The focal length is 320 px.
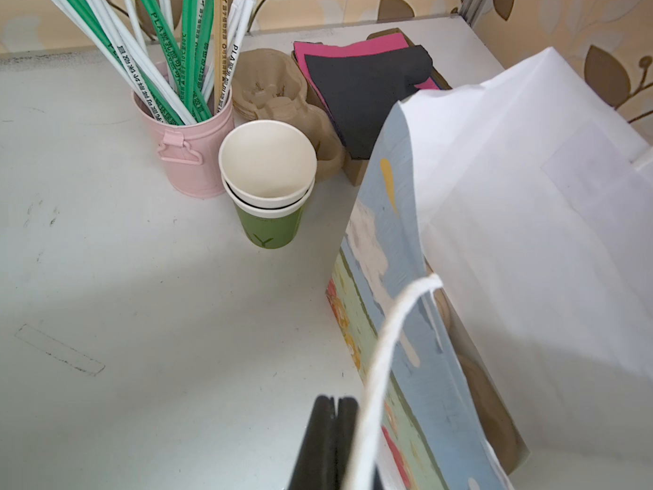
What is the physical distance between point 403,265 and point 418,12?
2.461ft

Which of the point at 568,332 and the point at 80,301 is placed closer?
the point at 568,332

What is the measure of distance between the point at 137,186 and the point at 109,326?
0.161 metres

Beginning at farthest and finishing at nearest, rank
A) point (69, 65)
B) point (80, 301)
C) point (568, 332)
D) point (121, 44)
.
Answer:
1. point (69, 65)
2. point (80, 301)
3. point (121, 44)
4. point (568, 332)

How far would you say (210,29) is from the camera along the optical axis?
31.4 centimetres

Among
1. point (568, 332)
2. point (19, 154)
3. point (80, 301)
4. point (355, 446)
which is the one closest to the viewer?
point (355, 446)

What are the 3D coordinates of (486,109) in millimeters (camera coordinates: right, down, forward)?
(92, -72, 174)

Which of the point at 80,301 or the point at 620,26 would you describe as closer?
the point at 80,301

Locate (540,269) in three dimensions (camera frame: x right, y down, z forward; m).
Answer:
(0.154, 0.016, 0.219)

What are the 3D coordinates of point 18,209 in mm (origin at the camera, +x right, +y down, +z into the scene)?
(-345, -38, 367)

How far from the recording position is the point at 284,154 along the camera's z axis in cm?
31.5

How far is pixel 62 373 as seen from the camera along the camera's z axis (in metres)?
0.308

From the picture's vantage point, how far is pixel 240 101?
40.4 centimetres

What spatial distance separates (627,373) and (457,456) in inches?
5.92

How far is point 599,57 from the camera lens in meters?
0.532

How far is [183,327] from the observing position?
33.9cm

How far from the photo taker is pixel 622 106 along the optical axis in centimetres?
52.2

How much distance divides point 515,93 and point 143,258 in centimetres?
37.8

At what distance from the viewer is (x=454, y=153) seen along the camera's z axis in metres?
0.201

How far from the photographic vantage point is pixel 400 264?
0.142m

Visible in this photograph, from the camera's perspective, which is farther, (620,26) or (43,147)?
(620,26)

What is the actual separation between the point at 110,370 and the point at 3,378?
0.087 metres

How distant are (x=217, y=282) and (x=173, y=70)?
0.213 meters
